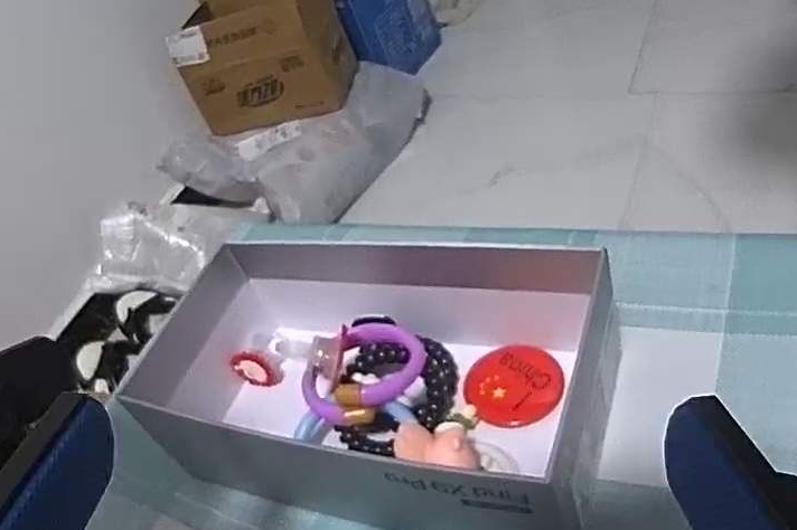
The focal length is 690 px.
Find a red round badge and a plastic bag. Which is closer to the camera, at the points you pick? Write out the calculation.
Red round badge: at (514, 385), depth ≈ 27.7 cm
Plastic bag: at (315, 168), depth ≈ 110.9 cm
Depths: 27.7 < 110.9
Closer: red round badge
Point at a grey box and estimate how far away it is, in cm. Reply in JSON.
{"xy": [451, 294], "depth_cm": 28.7}
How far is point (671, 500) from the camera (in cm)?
21.8
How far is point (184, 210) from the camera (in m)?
1.119
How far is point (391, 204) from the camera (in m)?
1.153
